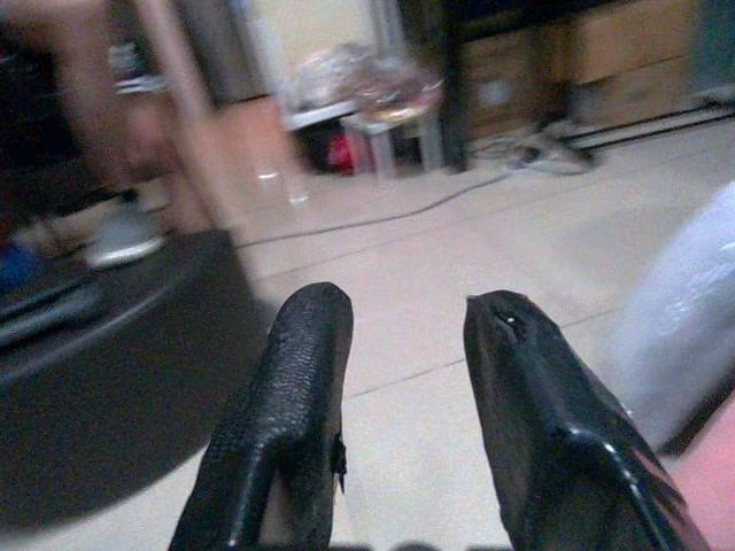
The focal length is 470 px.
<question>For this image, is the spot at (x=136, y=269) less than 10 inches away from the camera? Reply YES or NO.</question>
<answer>NO</answer>
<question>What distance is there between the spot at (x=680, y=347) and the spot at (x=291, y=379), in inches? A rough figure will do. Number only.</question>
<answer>27</answer>
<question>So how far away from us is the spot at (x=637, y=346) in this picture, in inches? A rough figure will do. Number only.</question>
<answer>27</answer>
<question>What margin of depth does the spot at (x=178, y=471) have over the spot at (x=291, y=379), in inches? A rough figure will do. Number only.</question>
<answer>32</answer>
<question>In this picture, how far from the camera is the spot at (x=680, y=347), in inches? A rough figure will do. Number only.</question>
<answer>24</answer>
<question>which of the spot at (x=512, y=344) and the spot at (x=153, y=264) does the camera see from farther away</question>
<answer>spot at (x=153, y=264)</answer>
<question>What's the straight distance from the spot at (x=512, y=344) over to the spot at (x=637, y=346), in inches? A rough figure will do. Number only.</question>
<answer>28</answer>
